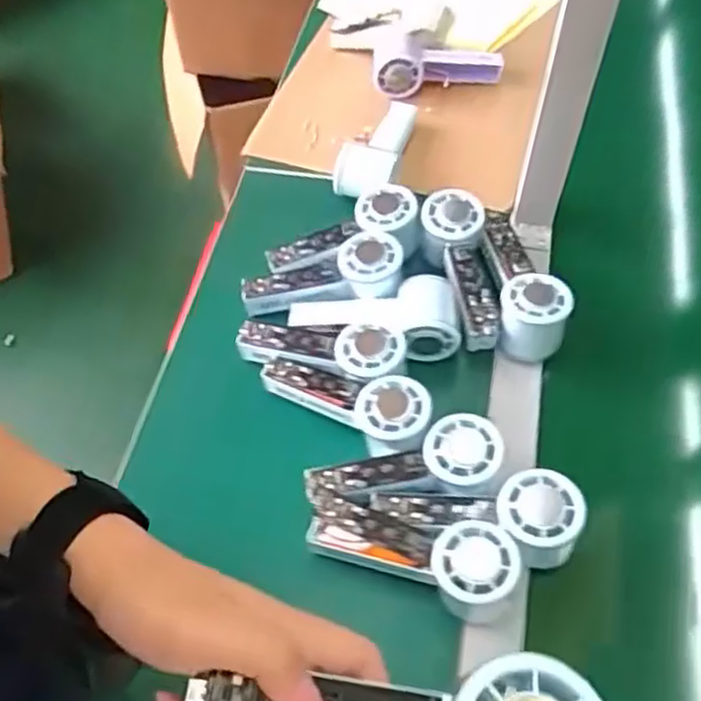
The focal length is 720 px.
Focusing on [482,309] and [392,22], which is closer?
[482,309]

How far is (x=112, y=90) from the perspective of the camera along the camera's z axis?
182.7cm

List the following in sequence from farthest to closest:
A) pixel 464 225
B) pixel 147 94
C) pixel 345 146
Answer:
pixel 147 94 → pixel 345 146 → pixel 464 225

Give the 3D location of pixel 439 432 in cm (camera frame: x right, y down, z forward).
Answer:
(6.6, 6.2, 55.7)

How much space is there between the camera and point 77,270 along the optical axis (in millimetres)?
1887

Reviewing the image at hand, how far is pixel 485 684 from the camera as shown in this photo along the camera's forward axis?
10.31 inches

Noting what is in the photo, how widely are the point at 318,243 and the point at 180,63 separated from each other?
35.35 inches

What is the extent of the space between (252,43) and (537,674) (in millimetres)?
1229

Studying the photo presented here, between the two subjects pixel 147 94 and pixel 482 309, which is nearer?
pixel 482 309

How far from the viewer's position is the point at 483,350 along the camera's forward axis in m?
0.661

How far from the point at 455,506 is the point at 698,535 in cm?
68.3

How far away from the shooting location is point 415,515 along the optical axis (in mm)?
543

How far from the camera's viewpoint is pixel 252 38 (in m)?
1.257

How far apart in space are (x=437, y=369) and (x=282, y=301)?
15.6 cm

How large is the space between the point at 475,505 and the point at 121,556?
31.3cm

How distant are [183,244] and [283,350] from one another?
4.255 ft

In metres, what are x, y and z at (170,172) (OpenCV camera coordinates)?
(-0.463, -0.455, 1.813)

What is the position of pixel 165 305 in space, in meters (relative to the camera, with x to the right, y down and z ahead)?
(-0.475, -0.116, 1.818)

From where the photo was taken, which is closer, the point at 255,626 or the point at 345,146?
the point at 255,626

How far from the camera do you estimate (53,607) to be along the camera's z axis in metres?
0.312

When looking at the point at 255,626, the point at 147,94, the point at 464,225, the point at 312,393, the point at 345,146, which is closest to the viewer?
the point at 255,626

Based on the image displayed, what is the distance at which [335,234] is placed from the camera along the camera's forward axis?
0.684 metres

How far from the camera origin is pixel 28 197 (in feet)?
6.305
